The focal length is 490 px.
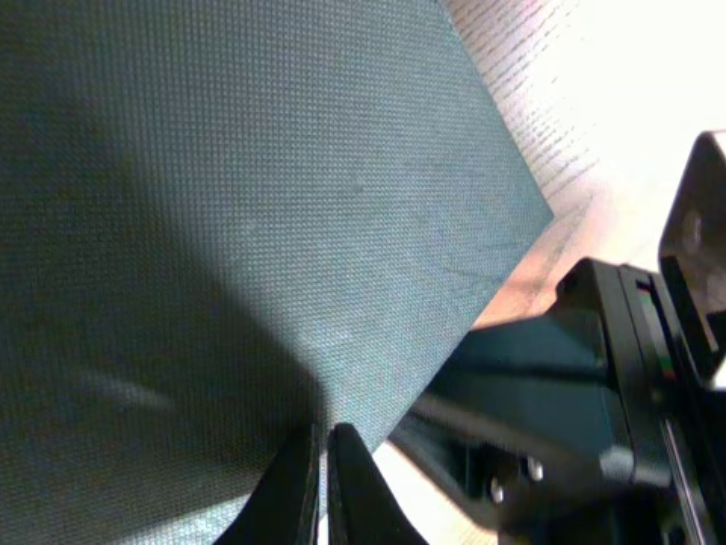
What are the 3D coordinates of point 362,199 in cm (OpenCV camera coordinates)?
(0.0, -1.4, 9.5)

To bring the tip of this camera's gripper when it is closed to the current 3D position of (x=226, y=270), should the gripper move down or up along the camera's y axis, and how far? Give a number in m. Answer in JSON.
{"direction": "up", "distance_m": 0.034}

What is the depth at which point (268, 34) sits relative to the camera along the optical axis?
0.259 ft

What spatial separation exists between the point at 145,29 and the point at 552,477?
126 mm

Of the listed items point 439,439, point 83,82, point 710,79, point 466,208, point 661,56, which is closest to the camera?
point 83,82

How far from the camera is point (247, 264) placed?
8.1 cm

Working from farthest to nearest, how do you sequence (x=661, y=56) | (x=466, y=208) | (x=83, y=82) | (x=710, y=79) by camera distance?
1. (x=710, y=79)
2. (x=661, y=56)
3. (x=466, y=208)
4. (x=83, y=82)

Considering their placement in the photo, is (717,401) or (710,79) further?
(710,79)

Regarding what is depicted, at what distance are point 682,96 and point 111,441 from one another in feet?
1.102

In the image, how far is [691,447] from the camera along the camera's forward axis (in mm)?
122

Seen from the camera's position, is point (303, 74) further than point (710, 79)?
No

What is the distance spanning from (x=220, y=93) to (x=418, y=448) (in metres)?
0.117

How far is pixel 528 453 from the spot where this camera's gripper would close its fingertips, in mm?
57

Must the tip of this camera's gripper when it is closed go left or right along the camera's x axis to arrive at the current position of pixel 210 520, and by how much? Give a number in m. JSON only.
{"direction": "left", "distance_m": 0.018}

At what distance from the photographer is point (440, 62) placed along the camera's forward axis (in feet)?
0.335

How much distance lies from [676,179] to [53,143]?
34.6 centimetres

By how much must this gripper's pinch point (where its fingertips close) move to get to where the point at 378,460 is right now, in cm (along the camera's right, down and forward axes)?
(1.7, 5.9, 14.8)

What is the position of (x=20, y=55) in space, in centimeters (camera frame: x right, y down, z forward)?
(-4.5, -2.8, 6.0)

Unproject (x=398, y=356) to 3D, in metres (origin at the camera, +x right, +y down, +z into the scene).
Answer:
(0.008, 0.018, 0.109)

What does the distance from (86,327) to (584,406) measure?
4.31 inches

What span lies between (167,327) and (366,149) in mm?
49

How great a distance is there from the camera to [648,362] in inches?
5.36

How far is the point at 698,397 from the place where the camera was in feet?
0.439

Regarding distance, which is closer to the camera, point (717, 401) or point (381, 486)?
point (381, 486)

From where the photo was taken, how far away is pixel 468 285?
0.119 metres

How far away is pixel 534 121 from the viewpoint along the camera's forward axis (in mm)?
235

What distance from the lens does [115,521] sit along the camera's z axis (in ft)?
0.246
